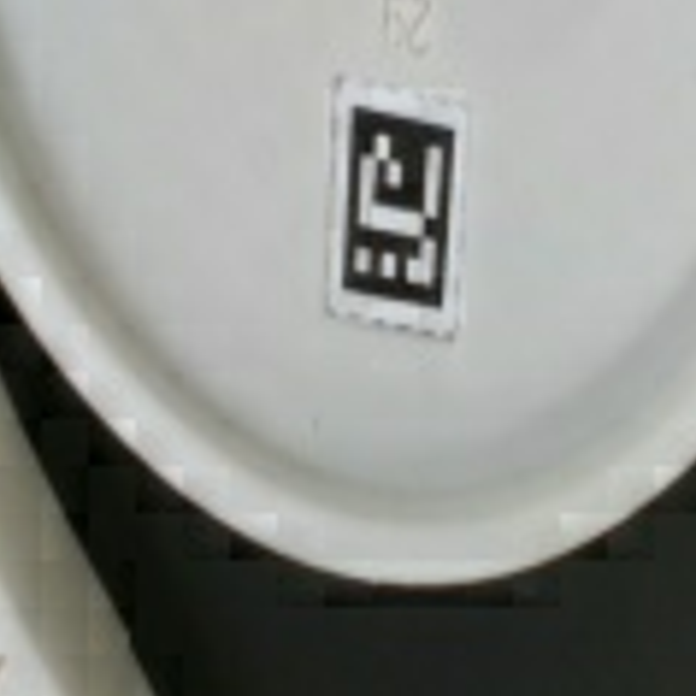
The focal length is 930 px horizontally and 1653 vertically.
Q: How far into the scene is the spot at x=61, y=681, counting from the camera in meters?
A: 0.172 metres
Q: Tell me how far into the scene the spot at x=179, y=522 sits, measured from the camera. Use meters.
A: 0.191 metres
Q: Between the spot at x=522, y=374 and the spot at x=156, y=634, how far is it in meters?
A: 0.079 metres
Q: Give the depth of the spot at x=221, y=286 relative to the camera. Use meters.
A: 0.182 metres
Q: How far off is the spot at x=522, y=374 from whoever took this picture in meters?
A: 0.183 metres
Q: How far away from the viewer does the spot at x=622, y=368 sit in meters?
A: 0.181 metres
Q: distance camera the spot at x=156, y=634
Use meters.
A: 0.193 metres
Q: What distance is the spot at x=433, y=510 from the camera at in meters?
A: 0.182 metres
